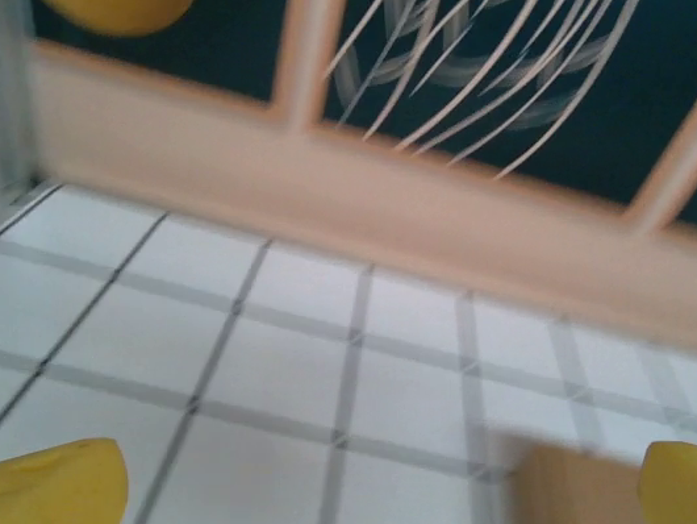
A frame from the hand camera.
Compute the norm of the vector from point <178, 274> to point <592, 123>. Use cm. 37.8cm
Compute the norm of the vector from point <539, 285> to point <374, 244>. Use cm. 18.1cm
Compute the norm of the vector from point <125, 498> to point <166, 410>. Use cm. 25.6cm
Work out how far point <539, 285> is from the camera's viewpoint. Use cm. 54.0cm
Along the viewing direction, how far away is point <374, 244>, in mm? 536mm
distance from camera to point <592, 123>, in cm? 44.5cm
